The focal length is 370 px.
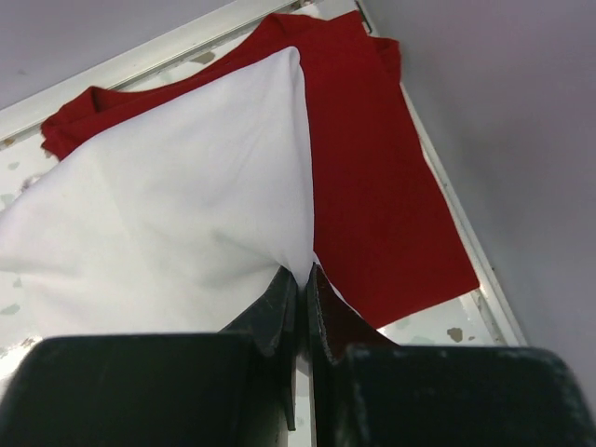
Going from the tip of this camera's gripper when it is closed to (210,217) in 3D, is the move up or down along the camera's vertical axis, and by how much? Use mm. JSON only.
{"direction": "up", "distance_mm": 24}

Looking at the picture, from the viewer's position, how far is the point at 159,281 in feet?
0.698

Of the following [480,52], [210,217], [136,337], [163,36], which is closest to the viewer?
[136,337]

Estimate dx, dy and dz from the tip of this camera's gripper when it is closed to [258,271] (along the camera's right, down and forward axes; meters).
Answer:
(-0.022, 0.003, 0.030)

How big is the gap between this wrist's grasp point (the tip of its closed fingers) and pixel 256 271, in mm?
38

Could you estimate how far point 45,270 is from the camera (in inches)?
8.57

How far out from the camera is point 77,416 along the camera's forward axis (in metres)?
0.030

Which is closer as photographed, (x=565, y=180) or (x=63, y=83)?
(x=565, y=180)

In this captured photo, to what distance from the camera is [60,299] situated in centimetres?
22.4

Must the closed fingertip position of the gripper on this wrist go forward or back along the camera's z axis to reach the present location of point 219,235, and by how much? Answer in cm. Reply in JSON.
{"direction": "forward", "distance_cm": 3.7}

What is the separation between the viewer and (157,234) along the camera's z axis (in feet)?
0.676

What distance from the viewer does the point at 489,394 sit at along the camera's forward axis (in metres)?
0.031

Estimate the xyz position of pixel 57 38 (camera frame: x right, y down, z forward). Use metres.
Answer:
(-0.156, -0.120, 0.227)

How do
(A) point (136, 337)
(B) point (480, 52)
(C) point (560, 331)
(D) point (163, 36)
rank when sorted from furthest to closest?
(D) point (163, 36) > (C) point (560, 331) > (B) point (480, 52) > (A) point (136, 337)

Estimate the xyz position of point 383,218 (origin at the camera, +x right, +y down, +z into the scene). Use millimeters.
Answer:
(58, -8, 276)

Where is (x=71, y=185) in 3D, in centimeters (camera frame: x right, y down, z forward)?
(-13.4, -2.5, 20.7)

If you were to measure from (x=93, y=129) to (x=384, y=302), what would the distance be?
0.243 m

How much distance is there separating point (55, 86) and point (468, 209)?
0.329 metres

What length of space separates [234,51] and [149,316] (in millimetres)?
198

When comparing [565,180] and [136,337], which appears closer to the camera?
[136,337]

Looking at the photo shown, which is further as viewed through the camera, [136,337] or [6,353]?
[6,353]

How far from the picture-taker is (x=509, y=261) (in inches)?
10.70

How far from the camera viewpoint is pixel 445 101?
260 millimetres

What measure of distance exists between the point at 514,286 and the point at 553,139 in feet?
0.446

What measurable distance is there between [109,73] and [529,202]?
305mm

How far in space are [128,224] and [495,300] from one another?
0.274 metres

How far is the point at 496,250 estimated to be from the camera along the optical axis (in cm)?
28.1
